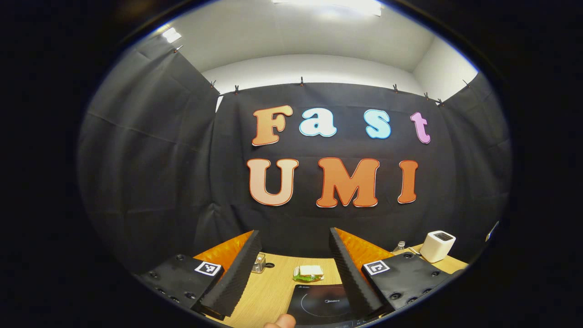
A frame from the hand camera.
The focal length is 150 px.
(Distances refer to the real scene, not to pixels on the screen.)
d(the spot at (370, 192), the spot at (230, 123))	1115 millimeters
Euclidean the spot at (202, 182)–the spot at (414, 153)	1426 millimeters
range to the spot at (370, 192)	747 millimeters
